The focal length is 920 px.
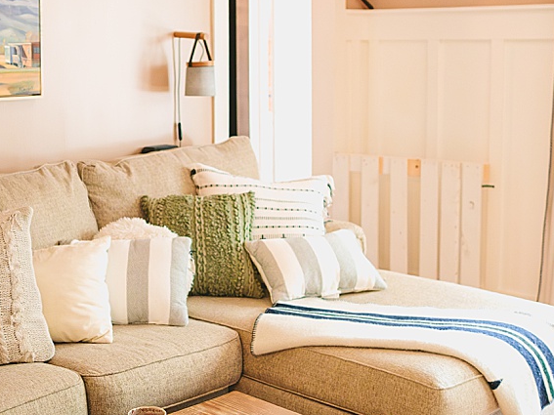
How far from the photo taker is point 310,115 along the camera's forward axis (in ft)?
18.5

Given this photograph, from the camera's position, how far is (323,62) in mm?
5018

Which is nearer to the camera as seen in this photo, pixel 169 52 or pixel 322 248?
pixel 322 248

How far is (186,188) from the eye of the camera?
147 inches

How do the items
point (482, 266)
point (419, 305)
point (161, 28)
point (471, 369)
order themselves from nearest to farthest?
point (471, 369) → point (419, 305) → point (161, 28) → point (482, 266)

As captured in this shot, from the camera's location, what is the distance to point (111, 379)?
8.84ft

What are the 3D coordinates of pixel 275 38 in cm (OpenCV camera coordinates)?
(-1, -110, 590)

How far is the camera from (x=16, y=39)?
137 inches

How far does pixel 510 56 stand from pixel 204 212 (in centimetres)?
191

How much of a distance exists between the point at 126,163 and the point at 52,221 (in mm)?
501

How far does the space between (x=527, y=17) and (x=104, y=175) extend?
7.28 feet

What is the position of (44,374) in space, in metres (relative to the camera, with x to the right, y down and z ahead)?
(-0.67, 0.48, 2.62)

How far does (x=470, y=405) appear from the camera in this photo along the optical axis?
2.77 meters

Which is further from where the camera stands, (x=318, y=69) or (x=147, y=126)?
(x=318, y=69)

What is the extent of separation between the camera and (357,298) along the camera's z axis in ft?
11.4

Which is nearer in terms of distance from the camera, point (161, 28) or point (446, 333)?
point (446, 333)

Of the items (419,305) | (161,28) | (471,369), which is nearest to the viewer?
(471,369)

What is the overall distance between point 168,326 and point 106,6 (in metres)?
1.50

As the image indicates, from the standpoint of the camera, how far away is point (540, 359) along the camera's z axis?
3.02 meters

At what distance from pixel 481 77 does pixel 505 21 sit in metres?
0.30

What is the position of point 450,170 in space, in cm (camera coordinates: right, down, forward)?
(86, -19, 472)

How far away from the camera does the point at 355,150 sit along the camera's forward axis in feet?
16.9

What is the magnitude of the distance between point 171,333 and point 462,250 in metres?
2.15
